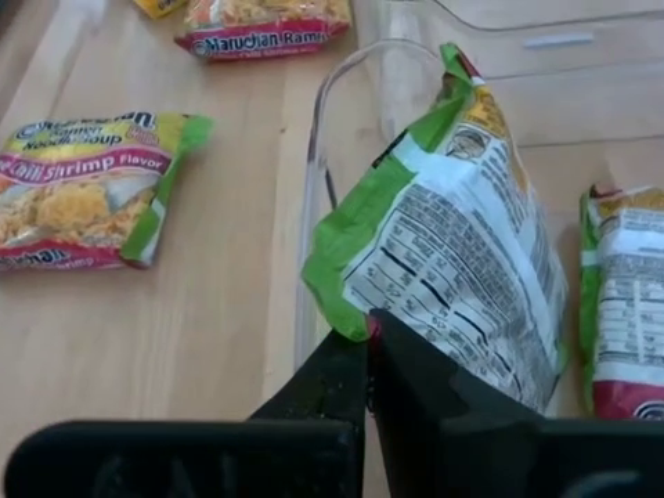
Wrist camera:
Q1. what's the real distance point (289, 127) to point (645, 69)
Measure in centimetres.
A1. 22.3 cm.

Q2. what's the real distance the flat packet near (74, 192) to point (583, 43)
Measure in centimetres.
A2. 33.0 cm.

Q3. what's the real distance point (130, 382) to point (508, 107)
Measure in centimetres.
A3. 26.8 cm.

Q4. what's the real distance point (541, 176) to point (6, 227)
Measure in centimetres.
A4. 29.8 cm.

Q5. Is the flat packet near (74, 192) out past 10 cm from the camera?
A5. Yes.

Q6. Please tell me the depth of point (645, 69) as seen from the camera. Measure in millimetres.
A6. 278 mm.

